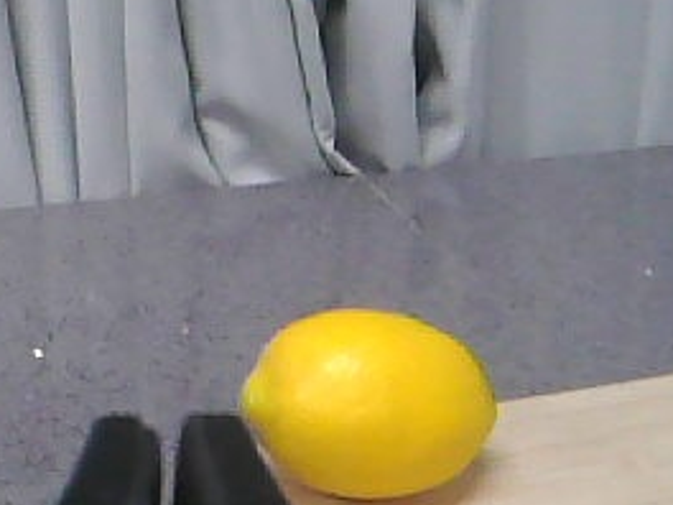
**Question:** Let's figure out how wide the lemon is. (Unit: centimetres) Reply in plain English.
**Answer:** Something like 7.7 centimeters.

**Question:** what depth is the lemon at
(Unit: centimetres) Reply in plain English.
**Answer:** Roughly 40.5 centimeters.

